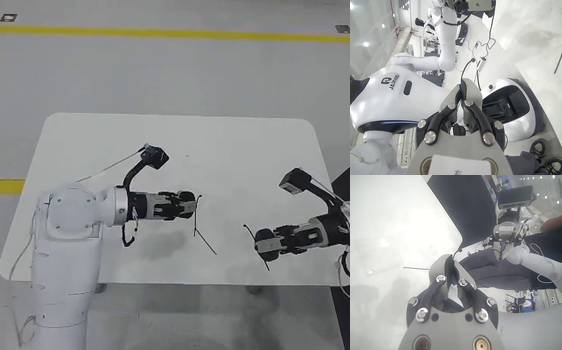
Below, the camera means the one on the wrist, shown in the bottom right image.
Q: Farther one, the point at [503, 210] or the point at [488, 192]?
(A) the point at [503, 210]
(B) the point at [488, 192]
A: B
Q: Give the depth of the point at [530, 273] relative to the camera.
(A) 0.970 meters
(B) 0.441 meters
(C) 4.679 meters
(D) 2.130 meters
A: B
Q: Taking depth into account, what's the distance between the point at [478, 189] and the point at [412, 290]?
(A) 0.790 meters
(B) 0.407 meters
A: A
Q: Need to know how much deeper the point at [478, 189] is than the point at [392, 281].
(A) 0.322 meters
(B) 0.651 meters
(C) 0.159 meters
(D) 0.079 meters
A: A
